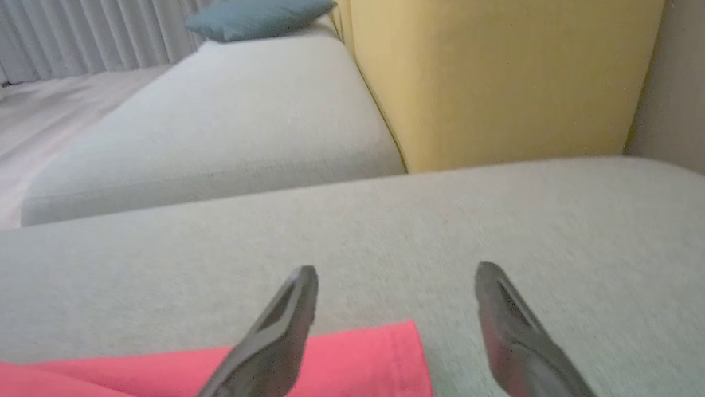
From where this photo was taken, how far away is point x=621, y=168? 15.6in or so.
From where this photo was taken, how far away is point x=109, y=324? 9.6in or so.
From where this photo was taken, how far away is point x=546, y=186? 14.0in or so.
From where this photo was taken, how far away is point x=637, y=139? 21.0in or so.
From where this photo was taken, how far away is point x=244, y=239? 12.4in or so.
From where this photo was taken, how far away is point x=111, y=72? 136.4in or so.
